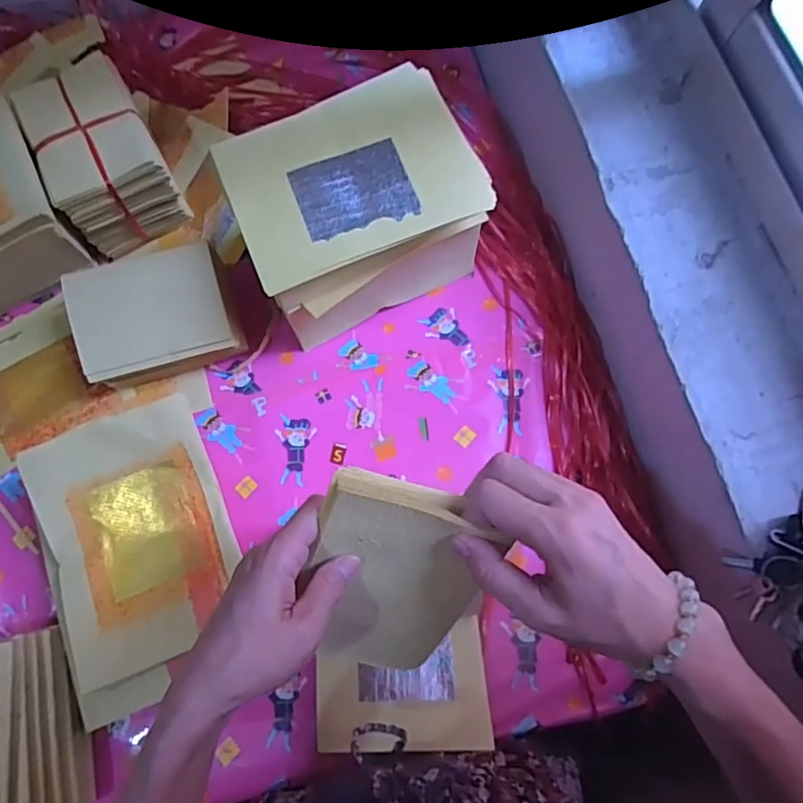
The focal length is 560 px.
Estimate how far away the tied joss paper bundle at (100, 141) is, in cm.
67.1
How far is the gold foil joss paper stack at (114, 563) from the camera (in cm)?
52.0
